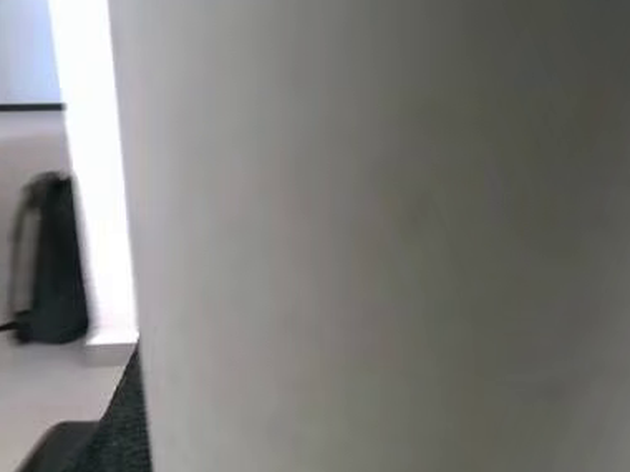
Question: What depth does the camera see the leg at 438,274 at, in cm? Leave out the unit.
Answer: 4.6

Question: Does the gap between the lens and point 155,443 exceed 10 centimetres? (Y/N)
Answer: N.

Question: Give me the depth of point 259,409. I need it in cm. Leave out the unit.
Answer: 5.3

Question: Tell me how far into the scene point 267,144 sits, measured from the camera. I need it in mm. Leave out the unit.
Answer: 46

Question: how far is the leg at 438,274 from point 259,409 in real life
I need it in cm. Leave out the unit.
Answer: 1.8

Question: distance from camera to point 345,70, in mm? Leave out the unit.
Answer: 43

